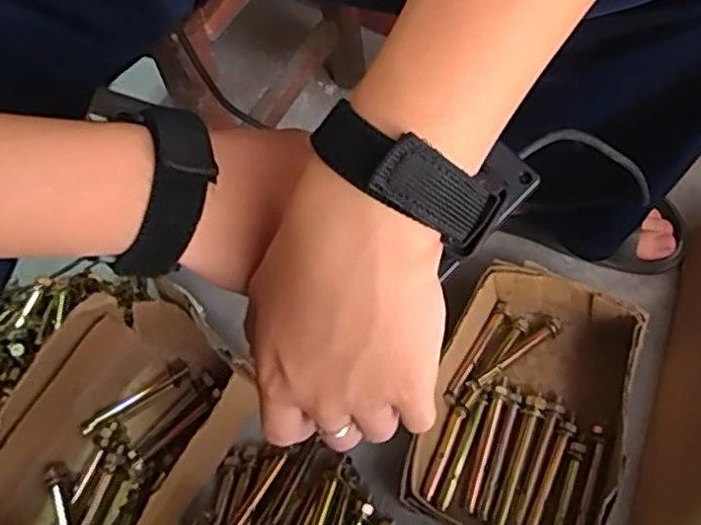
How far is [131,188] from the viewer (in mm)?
265

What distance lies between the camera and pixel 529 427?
557 mm

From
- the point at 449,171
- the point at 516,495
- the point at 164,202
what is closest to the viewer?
the point at 449,171

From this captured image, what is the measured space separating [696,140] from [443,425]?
319 mm

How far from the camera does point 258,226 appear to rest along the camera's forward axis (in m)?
0.295

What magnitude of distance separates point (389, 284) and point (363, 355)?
0.132ft

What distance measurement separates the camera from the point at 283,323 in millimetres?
259

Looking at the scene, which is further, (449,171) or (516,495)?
(516,495)

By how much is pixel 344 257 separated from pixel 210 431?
389mm

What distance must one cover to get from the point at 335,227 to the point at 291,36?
0.712 m

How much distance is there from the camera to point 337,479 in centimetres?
56.9

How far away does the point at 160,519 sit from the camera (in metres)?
0.561

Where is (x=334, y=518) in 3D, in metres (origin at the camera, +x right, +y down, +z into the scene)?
(-0.006, 0.205, 0.560)

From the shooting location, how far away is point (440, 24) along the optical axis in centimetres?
20.2

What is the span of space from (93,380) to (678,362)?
532mm

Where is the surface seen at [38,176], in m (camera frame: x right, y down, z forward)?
(-0.109, -0.033, 0.255)

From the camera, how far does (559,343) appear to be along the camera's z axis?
59.8 cm

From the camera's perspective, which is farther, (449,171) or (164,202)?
(164,202)

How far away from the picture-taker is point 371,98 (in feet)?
0.695

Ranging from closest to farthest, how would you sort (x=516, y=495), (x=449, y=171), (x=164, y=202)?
(x=449, y=171)
(x=164, y=202)
(x=516, y=495)

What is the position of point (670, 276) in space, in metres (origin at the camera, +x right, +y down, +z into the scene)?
(0.321, 0.014, 0.602)

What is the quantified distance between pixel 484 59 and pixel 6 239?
18.0 cm
